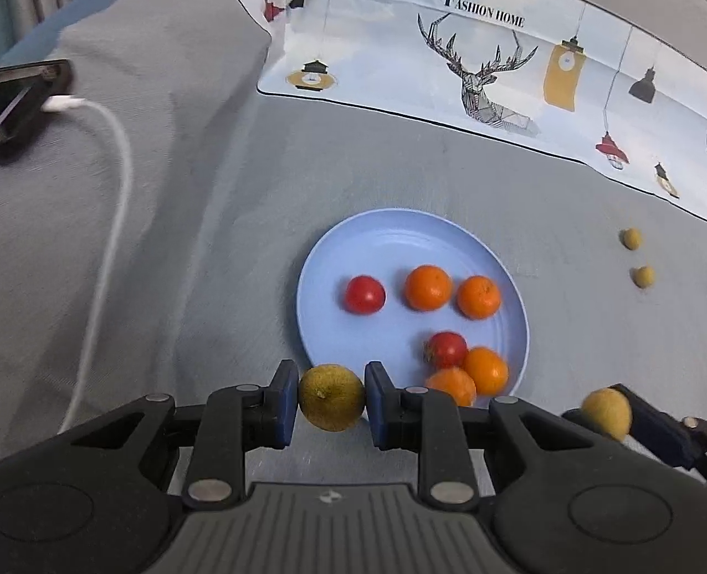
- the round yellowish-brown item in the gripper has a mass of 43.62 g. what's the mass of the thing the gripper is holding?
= 43.62 g
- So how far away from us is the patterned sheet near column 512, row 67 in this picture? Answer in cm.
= 53.7
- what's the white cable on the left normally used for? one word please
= charging
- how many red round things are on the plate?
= there are two red round things on the plate.
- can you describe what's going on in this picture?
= a black gripper is holding a round yellowish-brown item near a pale blue plate with small red and orange round items on it. the plate sits on a grey cloth, and there's a white sheet printed with a deer and hanging lamps at the top. a few more small yellowish items are off to the right, and a white cable runs down the left side.
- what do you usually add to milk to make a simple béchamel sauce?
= a roux of butter and flour
